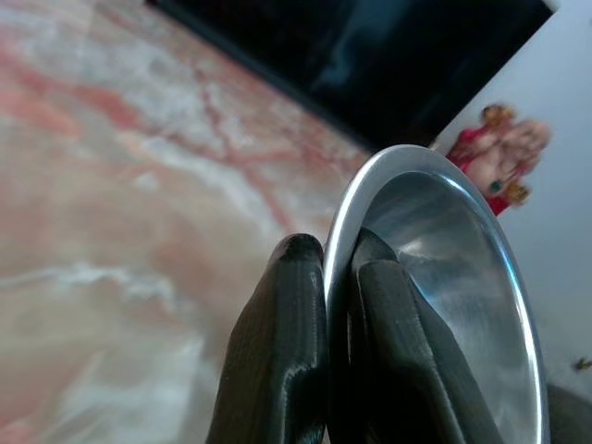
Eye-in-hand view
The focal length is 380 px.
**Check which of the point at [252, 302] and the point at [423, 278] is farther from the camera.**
The point at [423, 278].

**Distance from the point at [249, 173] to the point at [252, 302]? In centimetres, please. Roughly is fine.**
33 centimeters.

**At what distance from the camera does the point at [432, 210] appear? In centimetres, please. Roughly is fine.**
16 centimeters.

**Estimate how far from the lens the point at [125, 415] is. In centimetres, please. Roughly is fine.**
16 centimeters.

